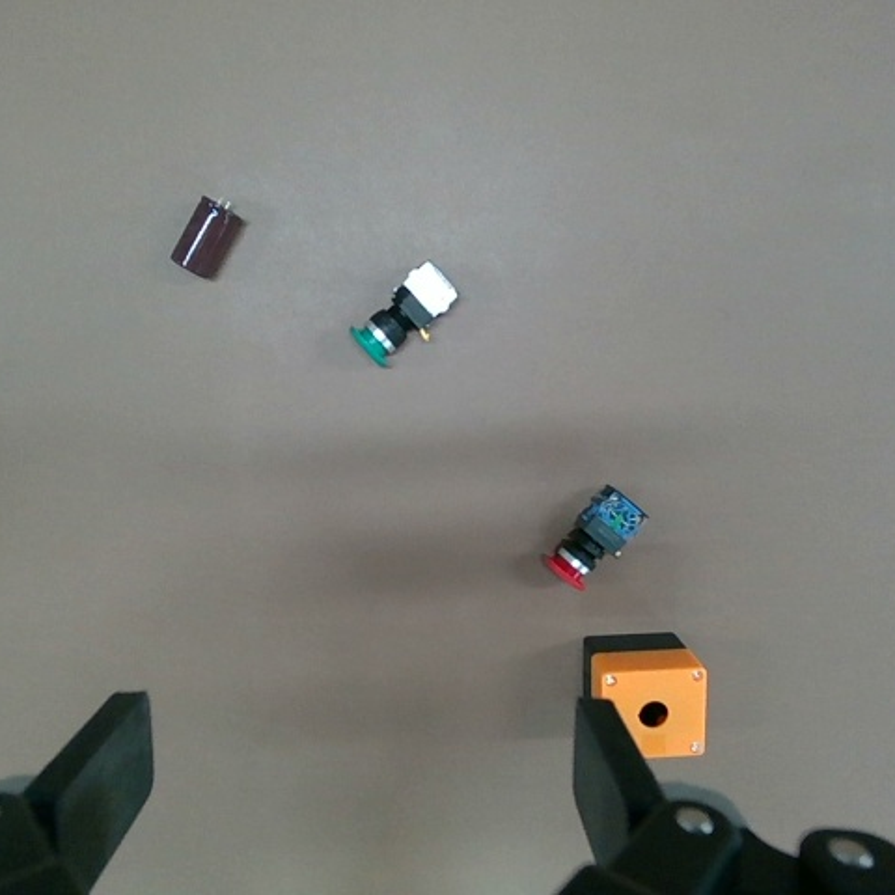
Hey, could you tell me where the dark maroon cylinder sits relative to the gripper camera? Give me x, y, z in millimetres, with the axes defined as x right, y down, z forward. (-147, -148, 508)
